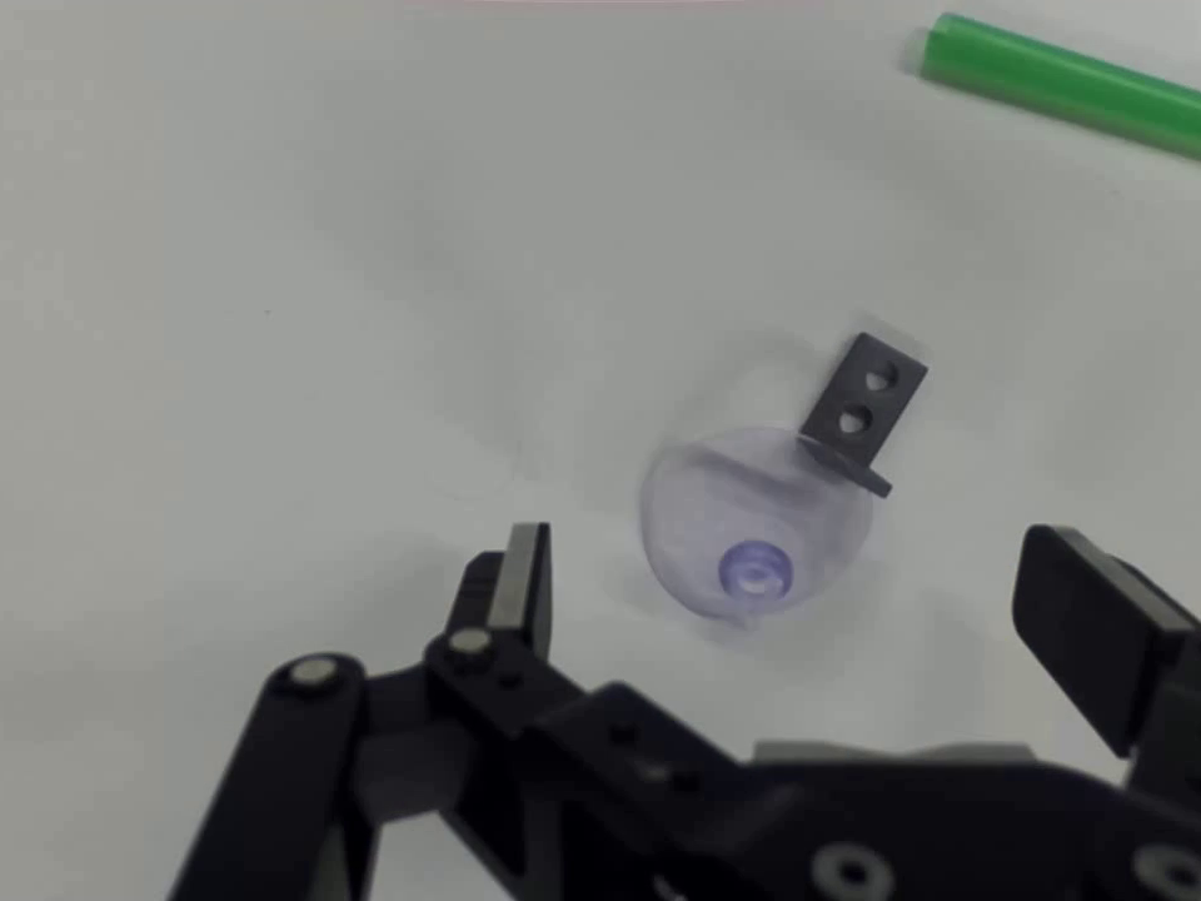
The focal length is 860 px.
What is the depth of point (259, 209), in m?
0.16
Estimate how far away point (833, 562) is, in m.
0.18
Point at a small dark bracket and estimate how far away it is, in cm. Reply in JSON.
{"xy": [877, 377], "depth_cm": 17.3}
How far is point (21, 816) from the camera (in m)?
0.18
